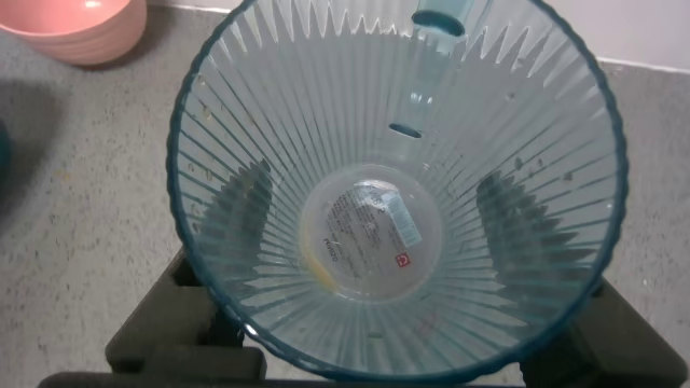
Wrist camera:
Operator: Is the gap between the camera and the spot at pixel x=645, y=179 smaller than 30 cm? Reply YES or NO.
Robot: NO.
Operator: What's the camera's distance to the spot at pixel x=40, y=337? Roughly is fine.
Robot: 28 cm.
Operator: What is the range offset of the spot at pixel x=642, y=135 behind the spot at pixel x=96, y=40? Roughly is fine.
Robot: 6 cm.
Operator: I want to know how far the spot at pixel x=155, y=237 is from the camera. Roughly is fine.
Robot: 32 cm.
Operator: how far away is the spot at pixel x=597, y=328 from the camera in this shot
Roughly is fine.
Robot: 7 cm.
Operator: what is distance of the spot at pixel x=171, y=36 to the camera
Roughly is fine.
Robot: 44 cm.
